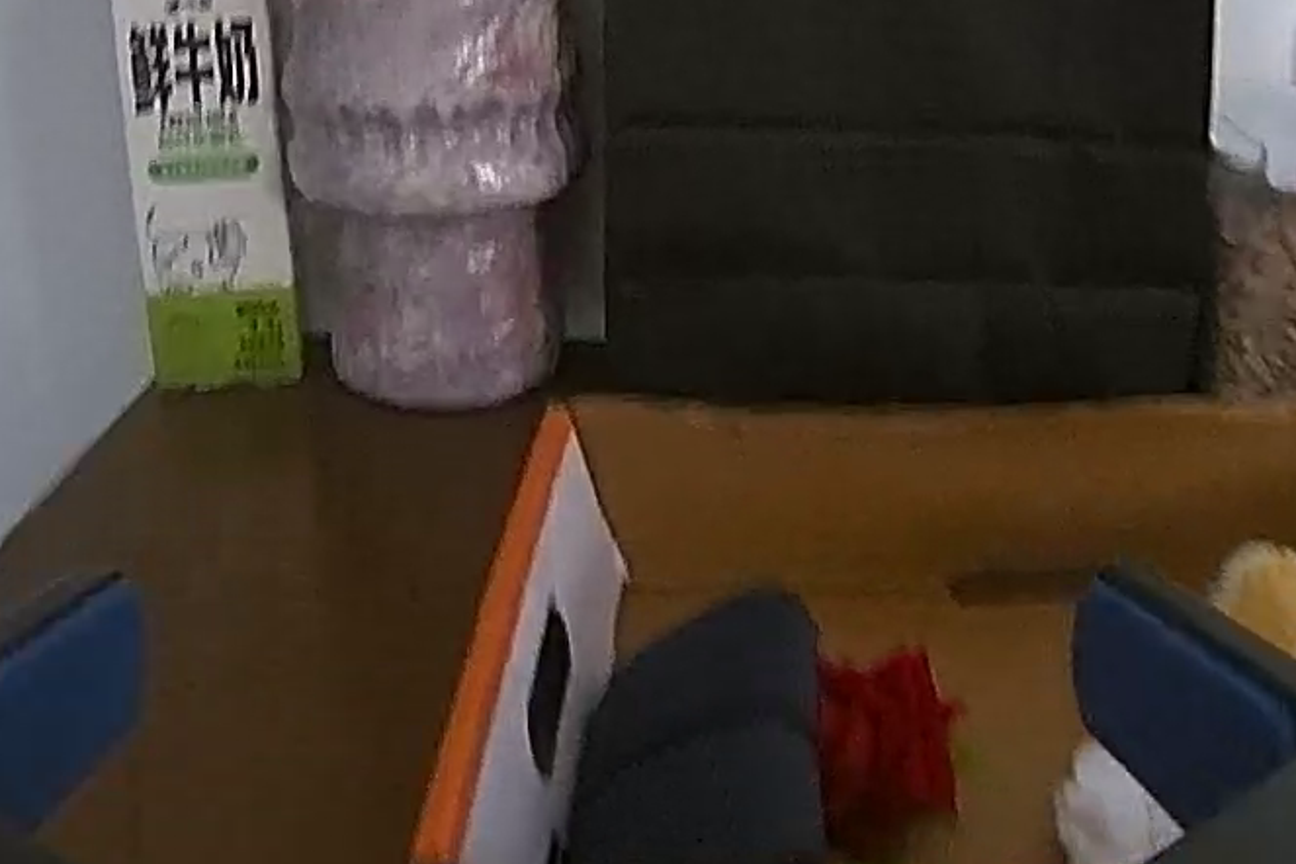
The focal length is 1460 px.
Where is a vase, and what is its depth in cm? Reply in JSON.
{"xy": [425, 45], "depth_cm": 59.4}
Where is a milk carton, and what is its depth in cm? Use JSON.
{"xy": [196, 36], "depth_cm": 63.3}
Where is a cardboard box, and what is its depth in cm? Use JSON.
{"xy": [945, 530], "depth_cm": 48.1}
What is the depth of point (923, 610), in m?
0.478
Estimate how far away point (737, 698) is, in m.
0.360
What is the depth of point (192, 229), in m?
0.656
